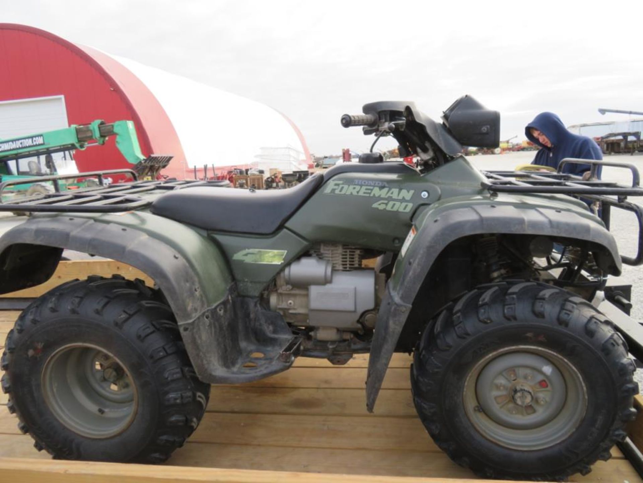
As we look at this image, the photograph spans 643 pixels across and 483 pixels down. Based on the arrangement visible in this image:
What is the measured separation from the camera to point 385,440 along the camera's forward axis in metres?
2.26

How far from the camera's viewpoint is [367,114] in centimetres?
232

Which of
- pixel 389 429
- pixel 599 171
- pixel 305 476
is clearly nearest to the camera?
pixel 305 476

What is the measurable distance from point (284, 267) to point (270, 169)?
14.3 meters

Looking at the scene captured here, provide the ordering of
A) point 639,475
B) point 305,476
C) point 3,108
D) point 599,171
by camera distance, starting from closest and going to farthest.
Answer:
point 305,476
point 639,475
point 599,171
point 3,108

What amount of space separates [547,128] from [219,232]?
3.59 metres

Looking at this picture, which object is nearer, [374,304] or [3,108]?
[374,304]

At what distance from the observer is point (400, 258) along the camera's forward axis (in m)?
2.10

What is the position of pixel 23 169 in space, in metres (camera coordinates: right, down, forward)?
(-8.71, -2.09, 14.89)

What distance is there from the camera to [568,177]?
2955 millimetres

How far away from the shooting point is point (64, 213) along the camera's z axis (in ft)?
7.79

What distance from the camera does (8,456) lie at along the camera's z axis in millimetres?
2283

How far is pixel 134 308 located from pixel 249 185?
1047 cm

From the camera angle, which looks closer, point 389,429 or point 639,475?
point 639,475

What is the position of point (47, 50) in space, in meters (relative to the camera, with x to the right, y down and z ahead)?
(-8.24, -5.75, 15.30)

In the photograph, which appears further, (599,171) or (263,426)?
(599,171)

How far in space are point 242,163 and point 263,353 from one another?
19.4 metres

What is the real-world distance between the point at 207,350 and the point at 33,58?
16.8 meters

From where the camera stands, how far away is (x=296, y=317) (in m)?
2.50

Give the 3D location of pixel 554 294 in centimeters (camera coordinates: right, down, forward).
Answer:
(89, 20, 194)

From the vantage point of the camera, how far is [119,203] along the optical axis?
2.56m

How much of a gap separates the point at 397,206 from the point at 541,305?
0.72m

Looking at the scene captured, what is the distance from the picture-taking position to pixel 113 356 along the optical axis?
2.09m
